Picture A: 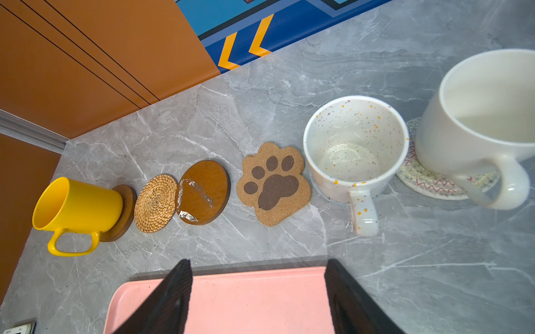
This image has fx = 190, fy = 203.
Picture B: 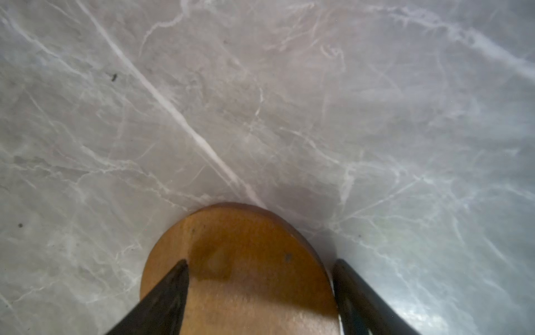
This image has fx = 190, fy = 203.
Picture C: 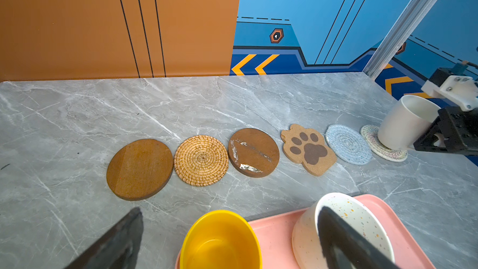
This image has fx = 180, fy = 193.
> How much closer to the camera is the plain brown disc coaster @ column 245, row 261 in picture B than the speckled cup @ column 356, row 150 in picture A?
16.7 centimeters
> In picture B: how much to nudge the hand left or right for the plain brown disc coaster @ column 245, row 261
0.6 centimeters left
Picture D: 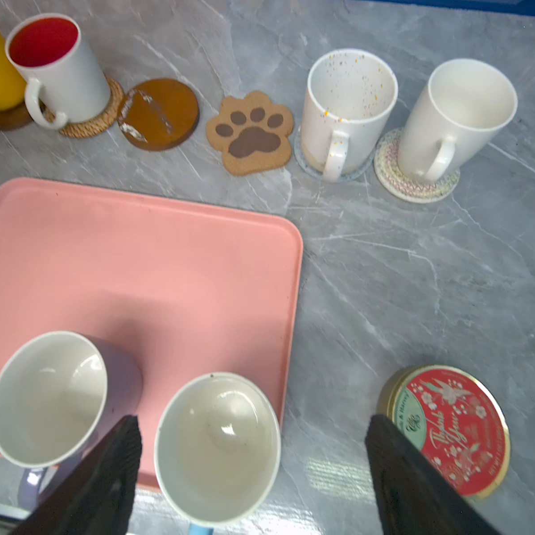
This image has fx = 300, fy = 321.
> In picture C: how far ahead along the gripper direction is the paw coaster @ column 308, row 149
~26.7 centimeters
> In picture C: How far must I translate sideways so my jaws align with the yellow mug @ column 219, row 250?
1.4 centimeters left
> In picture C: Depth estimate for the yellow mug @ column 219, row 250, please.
~25.9 centimeters
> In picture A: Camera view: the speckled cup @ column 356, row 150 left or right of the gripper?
right
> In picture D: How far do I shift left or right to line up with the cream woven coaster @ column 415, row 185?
19.7 centimeters right
